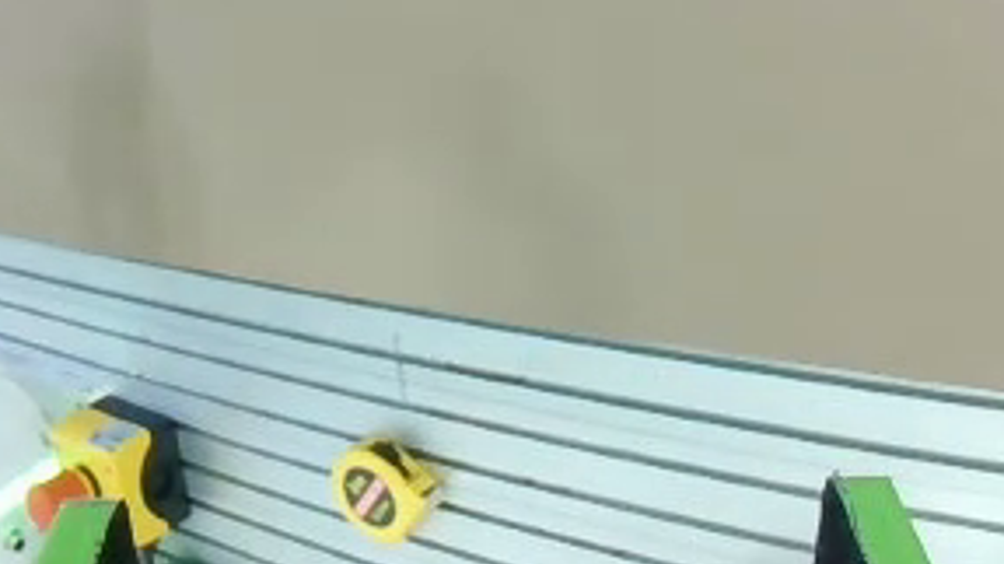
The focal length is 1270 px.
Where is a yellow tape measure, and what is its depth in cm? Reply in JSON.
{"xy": [383, 488], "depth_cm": 70.3}
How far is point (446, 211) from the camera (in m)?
0.457
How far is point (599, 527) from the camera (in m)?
0.642
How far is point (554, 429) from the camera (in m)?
0.642
